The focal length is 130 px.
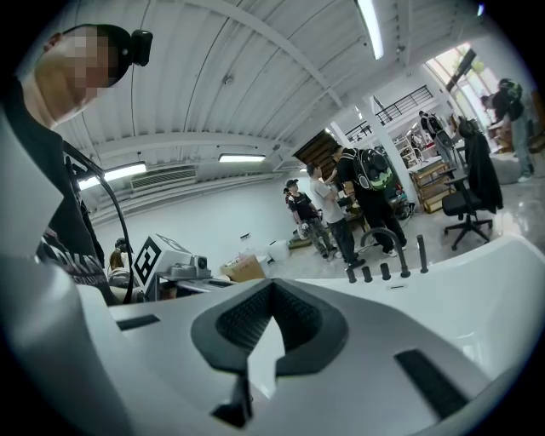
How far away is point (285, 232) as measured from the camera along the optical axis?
12.610 feet

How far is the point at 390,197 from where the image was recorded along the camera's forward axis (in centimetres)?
209.6

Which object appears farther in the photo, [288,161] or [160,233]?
[288,161]

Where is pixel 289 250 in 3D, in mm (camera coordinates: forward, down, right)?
(3520, 976, 497)

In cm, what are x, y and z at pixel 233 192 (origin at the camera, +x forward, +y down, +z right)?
(323.7, -60.4, -100.0)

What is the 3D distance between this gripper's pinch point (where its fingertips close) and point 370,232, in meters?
0.581

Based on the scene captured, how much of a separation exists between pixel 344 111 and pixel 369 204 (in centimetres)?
220.0

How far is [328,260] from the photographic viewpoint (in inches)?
79.74

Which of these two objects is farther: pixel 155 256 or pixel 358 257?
pixel 358 257

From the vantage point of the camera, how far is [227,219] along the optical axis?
2951 millimetres

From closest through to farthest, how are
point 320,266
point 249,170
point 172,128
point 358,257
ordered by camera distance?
point 172,128, point 358,257, point 320,266, point 249,170

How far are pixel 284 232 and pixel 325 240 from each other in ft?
5.688

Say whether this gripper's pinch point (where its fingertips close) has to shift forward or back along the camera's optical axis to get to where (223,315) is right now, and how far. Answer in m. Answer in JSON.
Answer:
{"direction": "back", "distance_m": 0.053}

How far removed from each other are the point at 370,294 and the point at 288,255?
276.7 cm

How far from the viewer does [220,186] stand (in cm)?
284.9

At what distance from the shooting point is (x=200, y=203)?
2673 millimetres

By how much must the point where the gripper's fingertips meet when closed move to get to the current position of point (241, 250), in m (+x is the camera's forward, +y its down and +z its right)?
(2.805, 0.761, -0.715)

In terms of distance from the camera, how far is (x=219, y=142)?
5.645ft

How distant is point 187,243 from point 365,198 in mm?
3012

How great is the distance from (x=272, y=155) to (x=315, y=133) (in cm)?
120.4

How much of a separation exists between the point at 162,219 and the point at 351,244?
3.269 metres

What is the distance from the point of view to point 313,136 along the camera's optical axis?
106.89 inches

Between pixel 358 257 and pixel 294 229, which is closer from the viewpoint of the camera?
pixel 358 257

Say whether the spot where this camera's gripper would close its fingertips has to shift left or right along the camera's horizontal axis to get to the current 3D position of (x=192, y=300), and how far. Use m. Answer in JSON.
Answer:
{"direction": "left", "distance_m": 0.039}

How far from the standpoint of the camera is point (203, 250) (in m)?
2.440

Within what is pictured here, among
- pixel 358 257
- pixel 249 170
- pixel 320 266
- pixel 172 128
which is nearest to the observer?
pixel 172 128

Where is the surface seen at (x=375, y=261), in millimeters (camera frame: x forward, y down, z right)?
(1282, 553, 1274)
